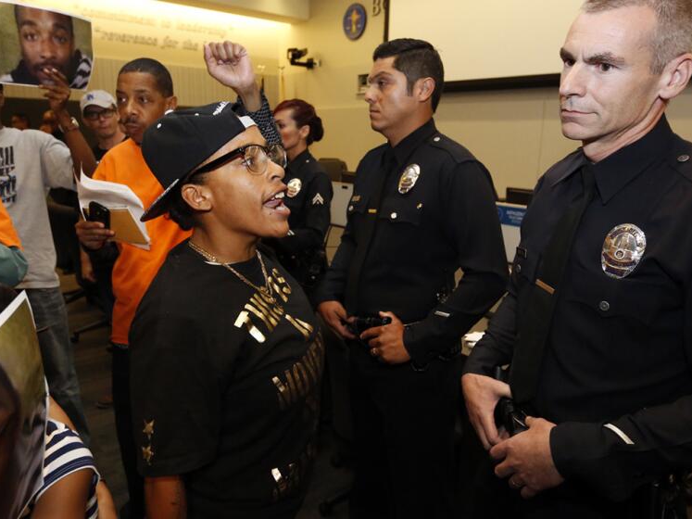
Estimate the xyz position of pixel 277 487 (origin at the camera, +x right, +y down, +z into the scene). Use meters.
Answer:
(-0.16, 0.52, 1.10)

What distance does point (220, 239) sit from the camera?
3.71ft

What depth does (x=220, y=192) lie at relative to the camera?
1.11 meters

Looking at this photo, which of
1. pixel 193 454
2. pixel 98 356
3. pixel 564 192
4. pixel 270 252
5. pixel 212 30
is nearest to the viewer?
pixel 193 454

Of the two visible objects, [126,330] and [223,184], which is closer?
[223,184]

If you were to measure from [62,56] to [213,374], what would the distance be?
1.75 metres

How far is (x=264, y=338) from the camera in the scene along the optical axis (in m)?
1.05

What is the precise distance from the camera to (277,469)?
3.60ft

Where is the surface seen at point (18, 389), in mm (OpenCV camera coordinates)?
(-358, 142, 520)

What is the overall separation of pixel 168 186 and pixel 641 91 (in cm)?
100

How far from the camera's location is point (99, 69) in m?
6.20

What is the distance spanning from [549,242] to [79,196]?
144cm

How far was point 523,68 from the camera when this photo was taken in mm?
4388

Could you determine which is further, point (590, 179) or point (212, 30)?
point (212, 30)

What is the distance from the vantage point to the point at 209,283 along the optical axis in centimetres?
104

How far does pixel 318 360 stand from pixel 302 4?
7072 millimetres

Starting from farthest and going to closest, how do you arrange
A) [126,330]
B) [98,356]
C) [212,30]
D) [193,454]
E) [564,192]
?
[212,30]
[98,356]
[126,330]
[564,192]
[193,454]

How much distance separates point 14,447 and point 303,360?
2.14 feet

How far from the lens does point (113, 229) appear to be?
1.55 metres

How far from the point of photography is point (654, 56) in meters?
0.94

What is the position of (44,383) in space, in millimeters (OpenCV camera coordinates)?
(-410, 168, 649)

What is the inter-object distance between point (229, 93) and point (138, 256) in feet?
19.8

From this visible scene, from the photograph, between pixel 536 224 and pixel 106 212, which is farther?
pixel 106 212
